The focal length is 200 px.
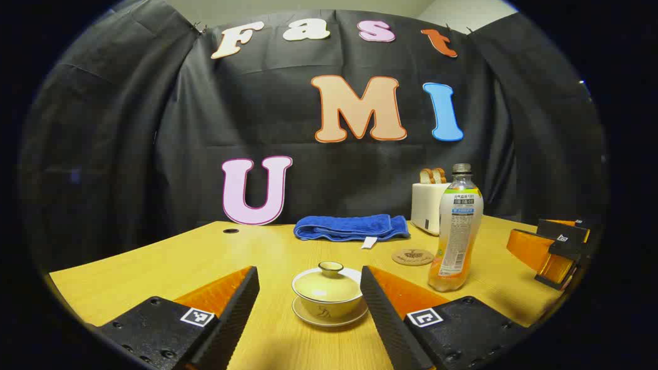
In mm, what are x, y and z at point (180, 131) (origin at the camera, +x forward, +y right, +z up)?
(656, -634, 263)

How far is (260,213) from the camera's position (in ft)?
2.348

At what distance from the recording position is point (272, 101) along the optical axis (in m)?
0.727

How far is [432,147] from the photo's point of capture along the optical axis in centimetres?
69.6

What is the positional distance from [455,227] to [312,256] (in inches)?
12.18

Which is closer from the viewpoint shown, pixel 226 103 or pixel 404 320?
pixel 404 320

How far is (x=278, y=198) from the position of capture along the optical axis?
0.731 m

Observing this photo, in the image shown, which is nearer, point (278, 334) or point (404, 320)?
point (404, 320)

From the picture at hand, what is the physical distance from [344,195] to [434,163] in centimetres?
38.3

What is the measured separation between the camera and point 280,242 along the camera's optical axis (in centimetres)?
51.4

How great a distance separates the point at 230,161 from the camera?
0.755 metres

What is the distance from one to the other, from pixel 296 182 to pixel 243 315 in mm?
676

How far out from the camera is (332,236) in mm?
536

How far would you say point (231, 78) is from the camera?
2.394ft

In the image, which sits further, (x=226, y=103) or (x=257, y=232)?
(x=226, y=103)

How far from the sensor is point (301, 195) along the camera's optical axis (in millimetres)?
748

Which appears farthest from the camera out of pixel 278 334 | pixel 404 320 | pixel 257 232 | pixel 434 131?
pixel 434 131

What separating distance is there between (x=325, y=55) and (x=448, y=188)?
822 mm

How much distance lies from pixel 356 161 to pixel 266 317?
0.629 meters

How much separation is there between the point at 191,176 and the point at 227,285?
0.796 metres

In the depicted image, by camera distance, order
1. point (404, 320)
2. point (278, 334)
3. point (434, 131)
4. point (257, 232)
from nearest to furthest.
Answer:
point (404, 320) → point (278, 334) → point (257, 232) → point (434, 131)

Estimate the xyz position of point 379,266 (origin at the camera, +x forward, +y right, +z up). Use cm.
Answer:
(35.1, 10.2, -17.8)

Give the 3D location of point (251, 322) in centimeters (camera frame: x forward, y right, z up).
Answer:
(16.6, -8.4, -18.3)
